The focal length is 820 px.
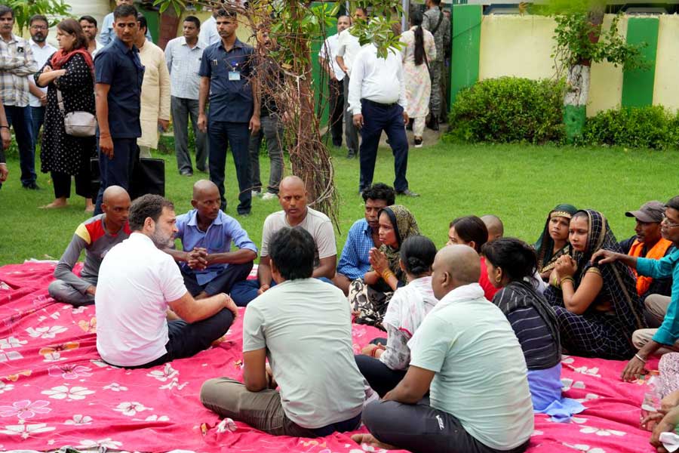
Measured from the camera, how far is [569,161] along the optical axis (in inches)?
464

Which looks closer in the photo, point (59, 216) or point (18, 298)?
point (18, 298)

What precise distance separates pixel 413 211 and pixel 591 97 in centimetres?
585

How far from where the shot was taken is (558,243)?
228 inches

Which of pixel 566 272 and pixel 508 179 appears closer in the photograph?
pixel 566 272

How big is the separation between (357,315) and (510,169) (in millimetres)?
6167

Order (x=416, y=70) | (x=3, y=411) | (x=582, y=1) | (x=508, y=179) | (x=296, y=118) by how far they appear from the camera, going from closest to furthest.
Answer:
(x=582, y=1) → (x=3, y=411) → (x=296, y=118) → (x=508, y=179) → (x=416, y=70)

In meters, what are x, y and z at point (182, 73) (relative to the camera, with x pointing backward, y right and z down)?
(-11.00, -2.11, -2.05)

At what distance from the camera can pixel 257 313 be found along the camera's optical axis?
3.75 metres

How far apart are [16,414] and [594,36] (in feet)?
33.2

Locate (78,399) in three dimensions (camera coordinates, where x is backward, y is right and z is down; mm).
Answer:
(-4418, -1407, 932)

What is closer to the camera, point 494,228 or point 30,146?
point 494,228

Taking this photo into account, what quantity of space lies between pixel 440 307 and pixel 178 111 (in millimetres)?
8359

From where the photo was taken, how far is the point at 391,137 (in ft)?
32.5

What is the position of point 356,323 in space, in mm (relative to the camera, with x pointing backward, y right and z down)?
(-5785, 120, 683)

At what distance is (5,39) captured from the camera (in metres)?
9.49

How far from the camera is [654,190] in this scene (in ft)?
32.2

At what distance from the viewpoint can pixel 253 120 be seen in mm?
8719

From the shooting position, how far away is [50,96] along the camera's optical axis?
349 inches

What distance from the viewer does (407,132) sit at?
14117 millimetres

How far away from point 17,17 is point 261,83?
5.37 meters

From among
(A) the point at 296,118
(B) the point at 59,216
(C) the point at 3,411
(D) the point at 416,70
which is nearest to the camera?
(C) the point at 3,411

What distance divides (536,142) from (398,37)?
272 inches
